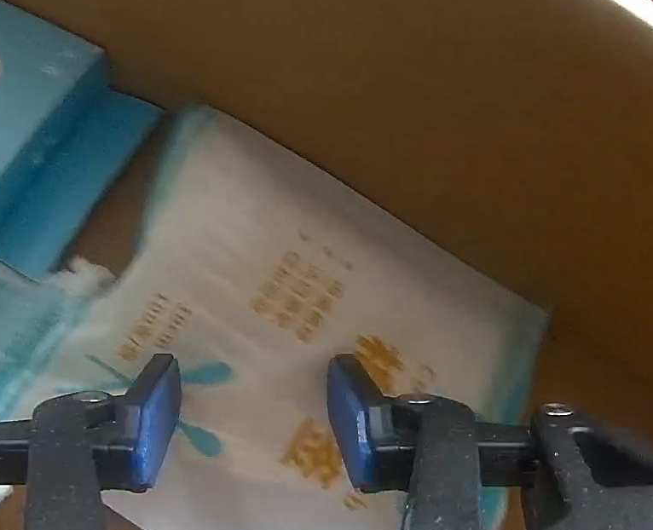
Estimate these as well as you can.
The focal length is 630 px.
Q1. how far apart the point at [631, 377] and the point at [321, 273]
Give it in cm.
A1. 10.5 cm.

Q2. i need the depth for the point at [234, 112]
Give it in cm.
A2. 17.1 cm.

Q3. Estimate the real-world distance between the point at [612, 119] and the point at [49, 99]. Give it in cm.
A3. 14.0 cm.

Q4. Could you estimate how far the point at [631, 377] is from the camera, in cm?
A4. 18.4 cm.

